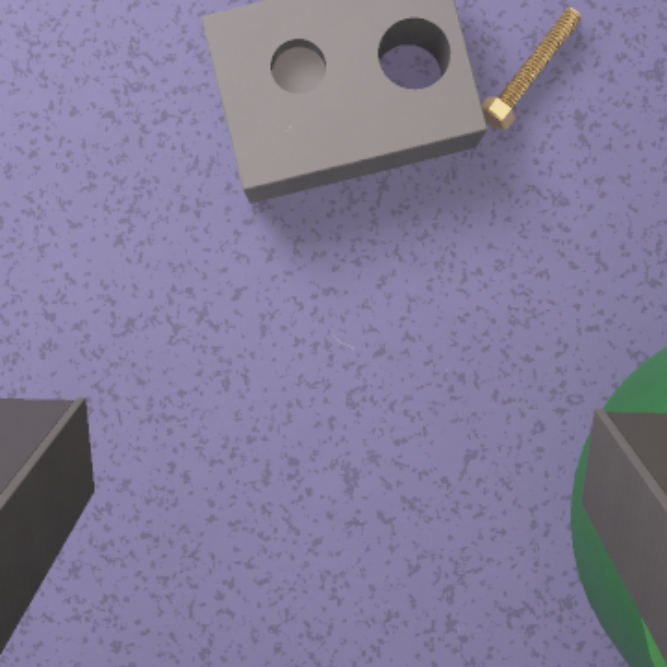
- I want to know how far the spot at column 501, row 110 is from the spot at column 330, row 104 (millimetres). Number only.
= 70
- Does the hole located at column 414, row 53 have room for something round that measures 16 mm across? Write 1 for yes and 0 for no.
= 1
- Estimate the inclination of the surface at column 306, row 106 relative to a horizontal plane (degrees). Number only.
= 0
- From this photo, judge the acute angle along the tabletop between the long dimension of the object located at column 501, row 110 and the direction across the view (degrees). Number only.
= 52
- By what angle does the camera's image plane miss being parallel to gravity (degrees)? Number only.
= 88
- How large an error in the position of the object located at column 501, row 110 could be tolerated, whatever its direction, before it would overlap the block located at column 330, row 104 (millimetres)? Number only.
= 4
